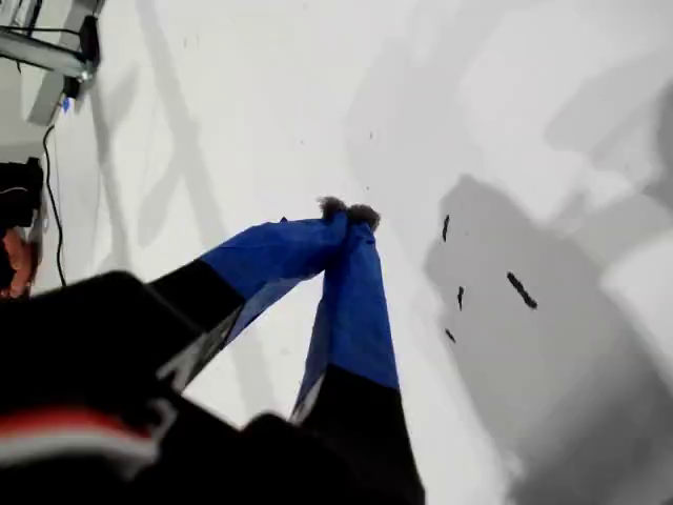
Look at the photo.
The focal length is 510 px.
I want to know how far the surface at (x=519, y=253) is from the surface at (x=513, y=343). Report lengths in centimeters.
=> 3.4
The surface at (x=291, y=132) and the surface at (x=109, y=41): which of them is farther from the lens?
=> surface at (x=109, y=41)
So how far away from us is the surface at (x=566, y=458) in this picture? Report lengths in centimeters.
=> 17.8
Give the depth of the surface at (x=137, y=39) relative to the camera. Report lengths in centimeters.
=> 45.6
